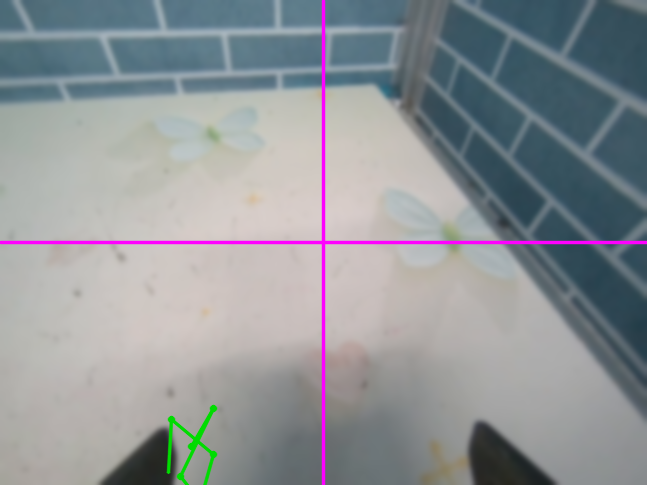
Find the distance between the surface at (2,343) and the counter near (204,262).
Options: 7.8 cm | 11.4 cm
11.4 cm

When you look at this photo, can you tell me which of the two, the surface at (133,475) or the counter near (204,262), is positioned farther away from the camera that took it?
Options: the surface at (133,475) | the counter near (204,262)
the counter near (204,262)

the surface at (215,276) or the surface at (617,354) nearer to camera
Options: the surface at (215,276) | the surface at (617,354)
the surface at (215,276)

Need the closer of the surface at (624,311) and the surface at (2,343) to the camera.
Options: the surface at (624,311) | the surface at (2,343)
the surface at (2,343)

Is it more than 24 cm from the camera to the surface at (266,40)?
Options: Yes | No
Yes

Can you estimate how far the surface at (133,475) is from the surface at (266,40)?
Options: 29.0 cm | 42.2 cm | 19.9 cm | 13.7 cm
42.2 cm

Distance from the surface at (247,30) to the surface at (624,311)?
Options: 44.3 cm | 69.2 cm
44.3 cm

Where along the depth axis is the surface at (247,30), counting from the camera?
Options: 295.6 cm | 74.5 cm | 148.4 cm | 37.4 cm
37.4 cm

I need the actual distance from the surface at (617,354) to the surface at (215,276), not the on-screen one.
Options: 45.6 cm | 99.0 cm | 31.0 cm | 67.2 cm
31.0 cm

